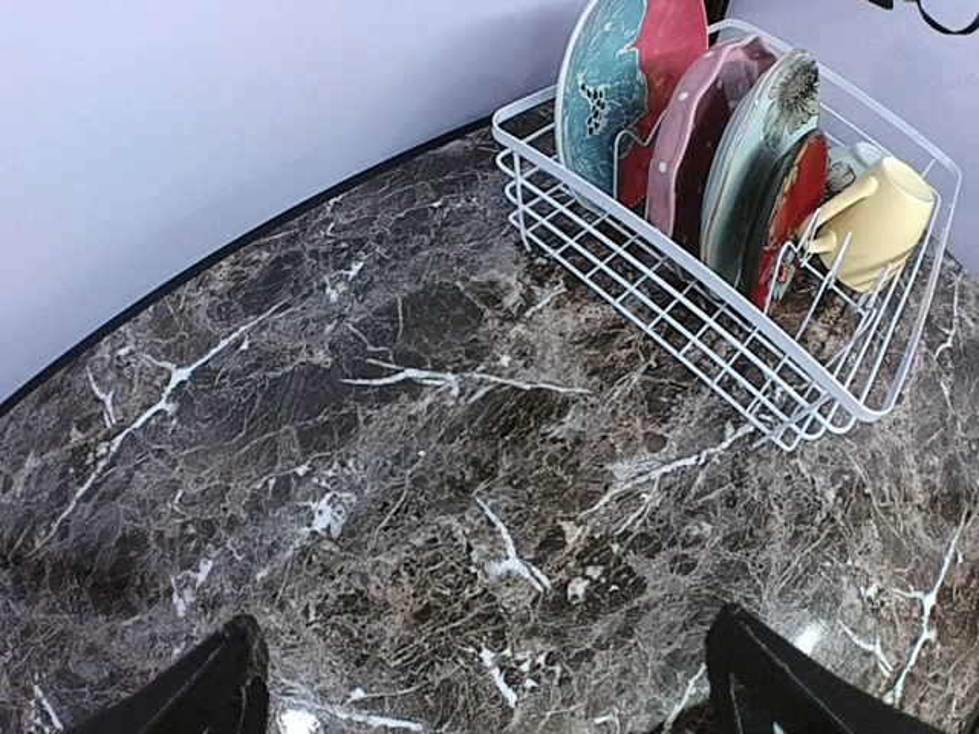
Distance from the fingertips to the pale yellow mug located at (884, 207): 42.0 centimeters.
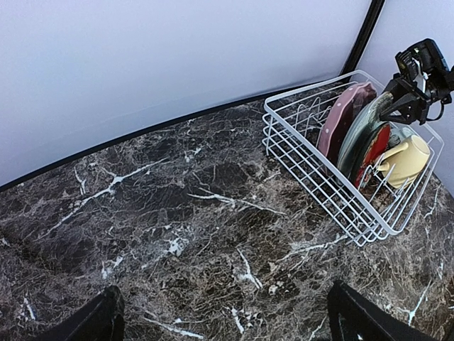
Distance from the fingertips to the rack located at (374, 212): 28.6 centimeters.
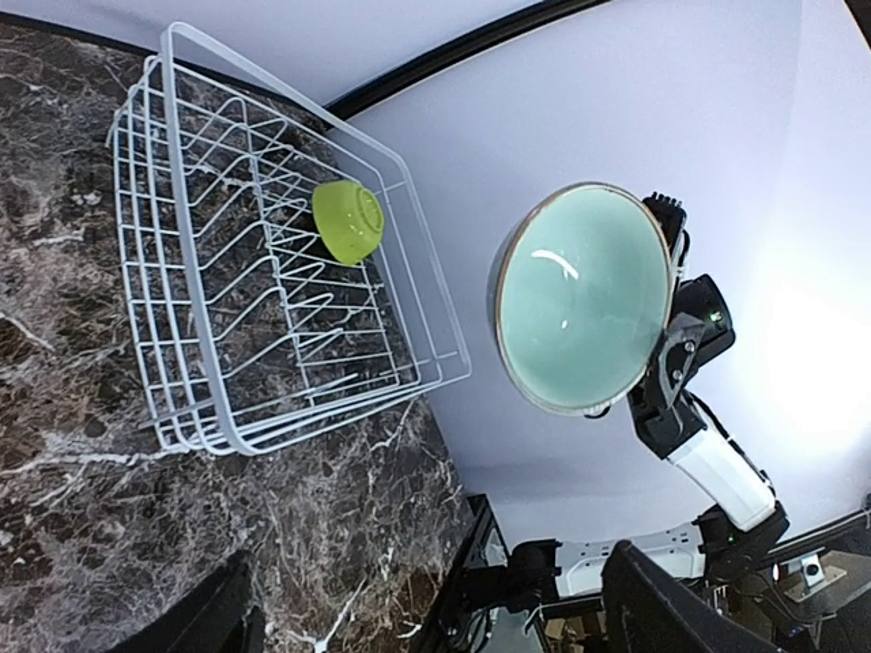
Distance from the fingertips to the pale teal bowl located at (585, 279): 19.2 centimeters.
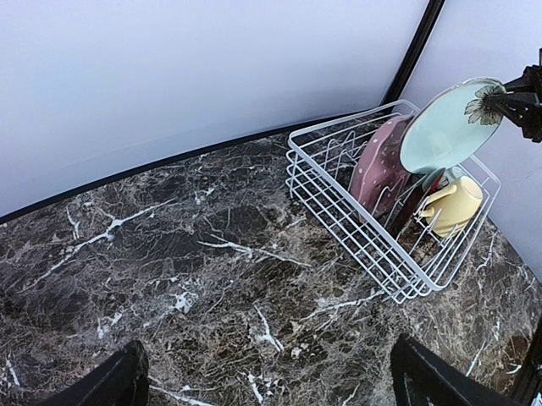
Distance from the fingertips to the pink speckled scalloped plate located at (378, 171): 36.2 centimeters.
